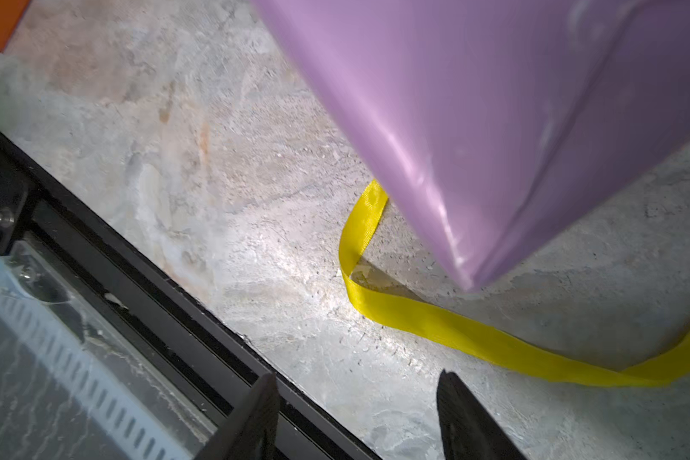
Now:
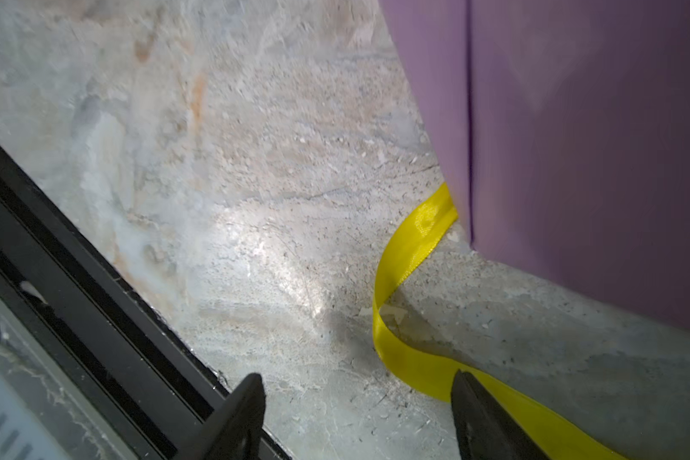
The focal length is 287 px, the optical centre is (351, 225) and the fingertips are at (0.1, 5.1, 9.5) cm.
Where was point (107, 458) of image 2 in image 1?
[176, 408]
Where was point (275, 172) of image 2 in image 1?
[264, 182]
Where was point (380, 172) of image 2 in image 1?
[337, 166]
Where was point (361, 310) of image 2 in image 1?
[337, 272]
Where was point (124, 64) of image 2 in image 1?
[153, 127]
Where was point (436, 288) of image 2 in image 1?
[389, 245]
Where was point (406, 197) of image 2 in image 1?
[358, 181]
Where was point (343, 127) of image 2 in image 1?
[306, 140]
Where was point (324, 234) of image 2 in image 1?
[303, 220]
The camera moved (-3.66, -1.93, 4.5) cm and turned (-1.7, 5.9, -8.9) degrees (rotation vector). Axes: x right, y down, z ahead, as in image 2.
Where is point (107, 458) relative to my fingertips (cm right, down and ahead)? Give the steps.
Match in image 1: (176, 408)
Lens distortion: small
Without the rotation = (176, 408) rotated by (1.7, -5.9, 8.9) degrees = (108, 377)
Disparity in y = 377 − 458 = -81 px
Pixels from centre = 377 − 225 = 152 px
Depth = (focal length × move down − pixels from centre × move ahead) ÷ disparity = (287 × (-1.93) − 152 × 4.5) ÷ (-81) = (-553.91 − 684) ÷ (-81) = -1237.91 ÷ (-81) = 15.3 cm
Right of the camera ≈ -13.1 cm
Down from the camera ≈ 11.6 cm
Offset = (right, down, depth) − fingertips = (-13.1, 11.6, 15.3) − (0.1, 5.1, 9.5) = (-13.2, 6.5, 5.8) cm
Would the fingertips close on that exact spot? no
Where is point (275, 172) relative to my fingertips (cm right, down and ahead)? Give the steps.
Match in image 1: (264, 182)
Lens distortion: small
Without the rotation = (264, 182) rotated by (1.7, -5.9, 8.9) degrees = (239, 156)
Disparity in x = 239 − 275 = -36 px
Pixels from centre = 239 − 351 = -112 px
Depth = (focal length × move right − pixels from centre × move ahead) ÷ disparity = (287 × (-3.66) − (-112) × 4.5) ÷ (-36) = (-1050.42 − (-504)) ÷ (-36) = -546.42 ÷ (-36) = 15.2 cm
Right of the camera ≈ -4.0 cm
Down from the camera ≈ -2.6 cm
Offset = (right, down, depth) − fingertips = (-4.0, -2.6, 15.2) − (0.1, 5.1, 9.5) = (-4.1, -7.7, 5.7) cm
Would the fingertips close on that exact spot? no
